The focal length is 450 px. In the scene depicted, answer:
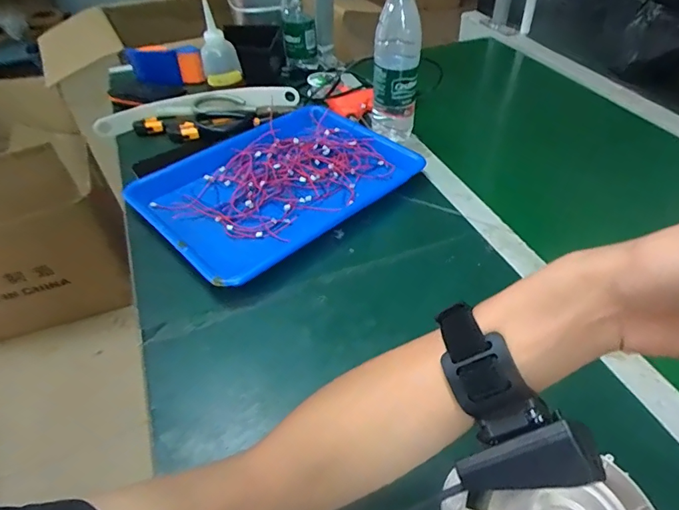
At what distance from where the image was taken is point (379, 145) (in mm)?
671

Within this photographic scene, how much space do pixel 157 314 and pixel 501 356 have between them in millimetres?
379

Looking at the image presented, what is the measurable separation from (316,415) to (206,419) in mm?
158

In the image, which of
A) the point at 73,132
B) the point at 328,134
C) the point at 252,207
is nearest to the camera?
the point at 252,207

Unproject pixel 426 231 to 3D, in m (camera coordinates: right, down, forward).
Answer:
(0.110, -0.029, 0.561)

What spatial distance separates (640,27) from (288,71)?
65.1cm

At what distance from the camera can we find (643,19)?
79.0 centimetres

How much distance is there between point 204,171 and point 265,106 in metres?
0.169

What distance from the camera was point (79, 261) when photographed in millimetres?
1354

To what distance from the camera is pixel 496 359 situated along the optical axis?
225 millimetres

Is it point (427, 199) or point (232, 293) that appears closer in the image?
point (232, 293)

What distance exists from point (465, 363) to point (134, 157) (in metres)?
0.629

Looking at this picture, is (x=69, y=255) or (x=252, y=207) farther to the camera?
(x=69, y=255)

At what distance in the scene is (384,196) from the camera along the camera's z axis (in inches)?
23.97

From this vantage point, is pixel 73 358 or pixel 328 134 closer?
pixel 328 134

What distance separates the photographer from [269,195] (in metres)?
0.606

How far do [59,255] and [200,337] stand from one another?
1071mm

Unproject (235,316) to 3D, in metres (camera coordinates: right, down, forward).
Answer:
(-0.107, 0.063, 0.479)

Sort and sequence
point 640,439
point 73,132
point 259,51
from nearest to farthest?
point 640,439
point 259,51
point 73,132

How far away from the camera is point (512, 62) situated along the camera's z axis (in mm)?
1074

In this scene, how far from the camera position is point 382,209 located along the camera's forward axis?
1.940 ft

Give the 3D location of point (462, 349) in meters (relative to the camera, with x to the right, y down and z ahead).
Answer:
(0.066, 0.050, 0.237)

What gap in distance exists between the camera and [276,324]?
467 millimetres
